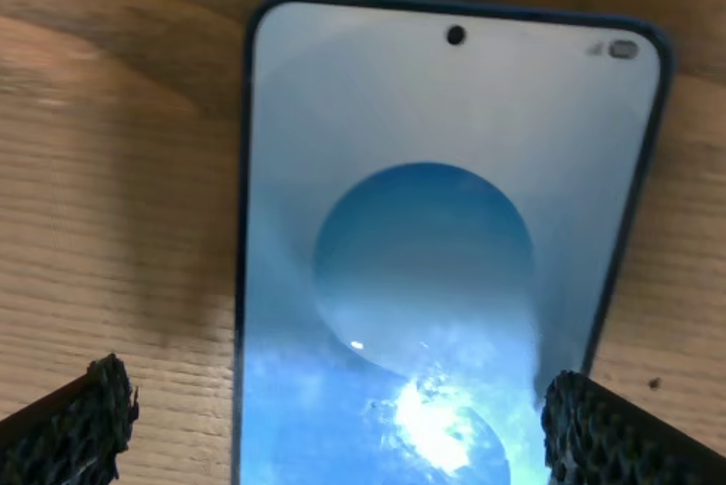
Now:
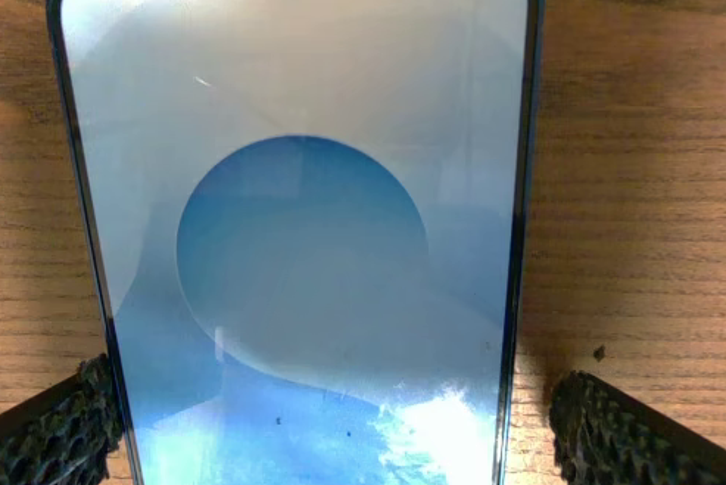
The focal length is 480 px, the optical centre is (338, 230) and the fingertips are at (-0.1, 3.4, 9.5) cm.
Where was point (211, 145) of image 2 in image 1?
[364, 160]
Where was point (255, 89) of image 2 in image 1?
[414, 121]
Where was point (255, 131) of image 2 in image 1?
[406, 156]
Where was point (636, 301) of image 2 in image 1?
[696, 343]
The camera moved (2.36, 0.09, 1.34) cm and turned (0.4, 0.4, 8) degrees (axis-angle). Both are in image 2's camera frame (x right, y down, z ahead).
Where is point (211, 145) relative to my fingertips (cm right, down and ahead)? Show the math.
Match in image 1: (364, 160)
Lens distortion: small
Without the rotation = (364, 160) rotated by (-0.4, -0.4, -8) degrees = (351, 161)
Disparity in x = 351 - 211 = 140 px
Pixels from centre = 351 - 338 = 13 px
Depth = (focal length × move right - pixels from centre × move ahead) / disparity = (480 × 2.36 - 13 × 1.34) / 140 = (1132.8 - 17.42) / 140 = 1115.38 / 140 = 8.0 cm
Right of the camera = (x - centre x) × depth / focal length = (211 - 338) × 8.0 / 480 = -2.1 cm
Down from the camera = (y - centre y) × depth / focal length = (145 - 230) × 8.0 / 480 = -1.4 cm
From the fingertips = (right, down, depth) - fingertips = (-2.1, -1.4, 8.0) - (-0.1, 3.4, 9.5) = (-2.0, -4.8, -1.5) cm
Would closing now pinch that exact spot? no
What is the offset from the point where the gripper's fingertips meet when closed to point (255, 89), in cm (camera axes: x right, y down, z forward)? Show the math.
Match in image 1: (414, 121)
Lens distortion: small
Without the rotation = (414, 121) rotated by (-0.4, -0.4, -8) degrees = (395, 115)
Disparity in x = 395 - 255 = 140 px
Pixels from centre = 395 - 338 = 57 px
Depth = (focal length × move right - pixels from centre × move ahead) / disparity = (480 × 2.36 - 57 × 1.34) / 140 = (1132.8 - 76.38) / 140 = 1056.42 / 140 = 7.5 cm
Right of the camera = (x - centre x) × depth / focal length = (255 - 338) × 7.5 / 480 = -1.3 cm
Down from the camera = (y - centre y) × depth / focal length = (89 - 230) × 7.5 / 480 = -2.2 cm
From the fingertips = (right, down, depth) - fingertips = (-1.3, -2.2, 7.5) - (-0.1, 3.4, 9.5) = (-1.2, -5.6, -2.0) cm
Would closing now pinch that exact spot? no
